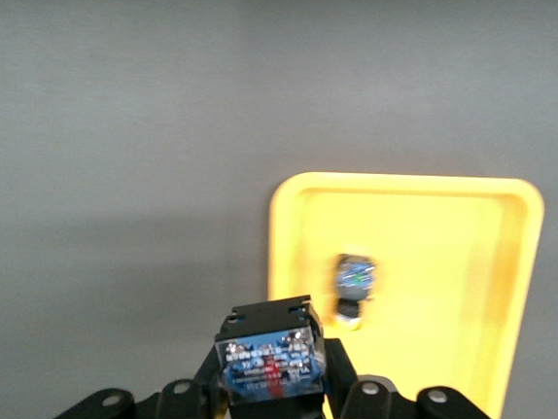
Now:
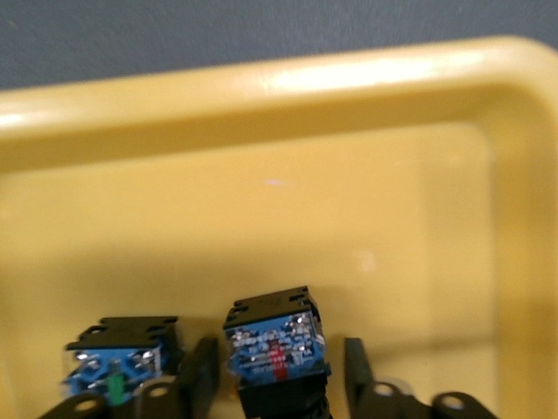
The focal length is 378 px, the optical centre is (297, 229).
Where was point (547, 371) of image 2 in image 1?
[505, 297]
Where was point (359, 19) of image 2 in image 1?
[461, 153]
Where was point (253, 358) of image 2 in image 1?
moved
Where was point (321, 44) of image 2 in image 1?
[445, 160]
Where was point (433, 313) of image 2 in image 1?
[464, 269]
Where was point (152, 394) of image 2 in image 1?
on the gripper
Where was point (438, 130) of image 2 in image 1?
[482, 199]
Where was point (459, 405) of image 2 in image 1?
on the gripper
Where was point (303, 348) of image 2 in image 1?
moved
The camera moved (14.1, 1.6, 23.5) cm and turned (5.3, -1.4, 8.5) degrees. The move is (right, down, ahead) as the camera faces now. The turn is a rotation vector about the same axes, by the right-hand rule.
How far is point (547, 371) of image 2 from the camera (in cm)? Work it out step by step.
In image 1: (505, 297)
Lens distortion: small
Without the rotation = (505, 297) rotated by (-5.3, 1.4, -8.5) degrees = (532, 301)
Disparity in y = 301 - 371 = -70 px
Pixels from centre = 301 - 229 = 72 px
Depth = (focal length * move down - pixels from centre * move ahead) / disparity = (378 * 1.6 - 72 * 23.5) / (-70) = (604.8 - 1692) / (-70) = -1087.2 / (-70) = 15.5 cm
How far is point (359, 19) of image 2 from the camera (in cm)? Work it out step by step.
In image 1: (461, 153)
Lens distortion: small
Without the rotation = (461, 153) rotated by (-5.3, 1.4, -8.5) degrees = (459, 164)
Disparity in y = 164 - 19 = 145 px
Pixels from centre = 164 - 229 = -65 px
Depth = (focal length * move down - pixels from centre * move ahead) / disparity = (378 * 1.6 - (-65) * 23.5) / 145 = (604.8 - (-1527.5)) / 145 = 2132.3 / 145 = 14.7 cm
